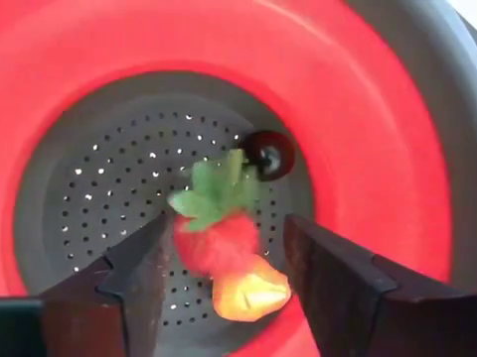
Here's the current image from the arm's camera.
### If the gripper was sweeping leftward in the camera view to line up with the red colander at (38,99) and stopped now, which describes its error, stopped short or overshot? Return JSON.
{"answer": "stopped short"}

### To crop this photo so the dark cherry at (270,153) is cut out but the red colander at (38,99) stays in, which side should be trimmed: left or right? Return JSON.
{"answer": "right"}

